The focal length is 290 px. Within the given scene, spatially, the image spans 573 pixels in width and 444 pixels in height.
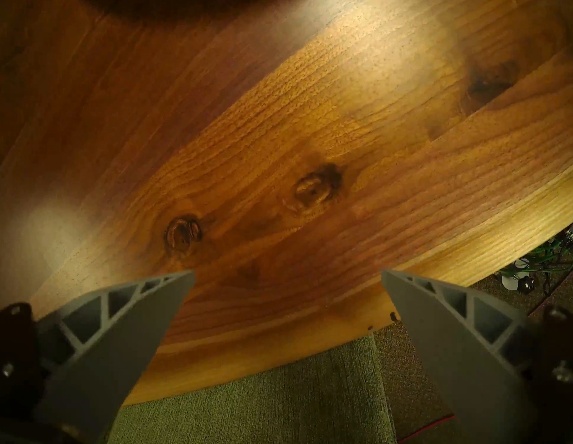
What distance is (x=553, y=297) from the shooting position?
0.926 m

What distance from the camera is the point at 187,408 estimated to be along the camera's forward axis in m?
0.347

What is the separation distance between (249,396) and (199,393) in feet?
0.274

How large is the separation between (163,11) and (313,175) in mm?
210

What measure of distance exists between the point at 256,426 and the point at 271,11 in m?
0.394

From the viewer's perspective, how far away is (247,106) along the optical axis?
0.241 m

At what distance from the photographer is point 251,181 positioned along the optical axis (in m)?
0.258

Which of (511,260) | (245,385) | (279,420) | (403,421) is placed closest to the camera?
(511,260)

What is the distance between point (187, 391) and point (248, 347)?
0.385 ft

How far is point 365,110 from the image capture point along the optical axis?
0.224 m

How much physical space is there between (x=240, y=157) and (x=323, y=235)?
0.338 feet

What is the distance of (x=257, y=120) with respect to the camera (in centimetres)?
24.3

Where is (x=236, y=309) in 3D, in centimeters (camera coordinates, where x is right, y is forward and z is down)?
(-5.1, 29.6, 9.1)

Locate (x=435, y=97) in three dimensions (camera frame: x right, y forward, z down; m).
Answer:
(0.119, 0.210, -0.098)

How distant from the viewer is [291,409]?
0.925ft

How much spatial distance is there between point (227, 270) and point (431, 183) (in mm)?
205

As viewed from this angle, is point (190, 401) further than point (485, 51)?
Yes

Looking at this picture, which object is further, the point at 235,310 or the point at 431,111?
the point at 235,310

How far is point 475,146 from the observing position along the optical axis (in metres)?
0.214

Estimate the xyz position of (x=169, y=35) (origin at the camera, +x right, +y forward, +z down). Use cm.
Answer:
(-11.0, 23.7, -17.2)

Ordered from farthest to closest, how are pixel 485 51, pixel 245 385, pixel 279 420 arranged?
pixel 245 385 → pixel 279 420 → pixel 485 51

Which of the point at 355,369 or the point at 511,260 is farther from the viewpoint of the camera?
the point at 355,369

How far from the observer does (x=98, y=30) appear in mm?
248
